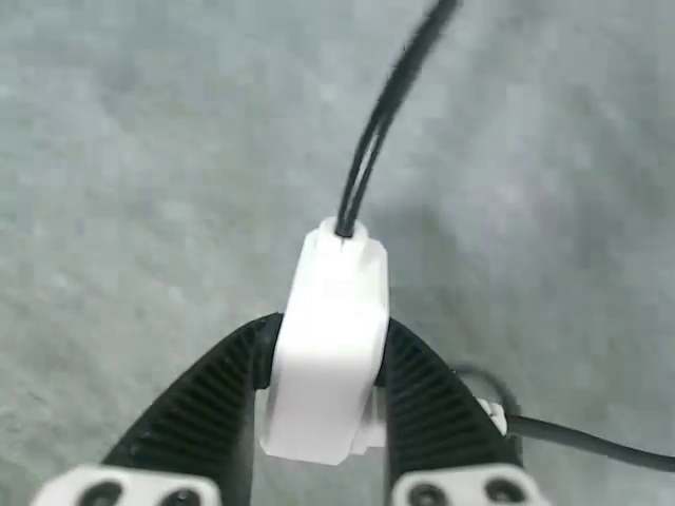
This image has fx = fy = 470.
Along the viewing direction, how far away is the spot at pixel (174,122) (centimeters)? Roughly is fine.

13 centimeters

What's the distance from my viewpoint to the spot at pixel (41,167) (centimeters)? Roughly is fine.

13 centimeters

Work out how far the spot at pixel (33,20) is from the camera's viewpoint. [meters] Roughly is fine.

0.11 meters

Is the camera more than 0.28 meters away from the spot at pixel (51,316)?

no

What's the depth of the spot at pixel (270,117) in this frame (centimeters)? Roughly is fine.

13 centimeters

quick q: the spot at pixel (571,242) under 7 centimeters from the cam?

no

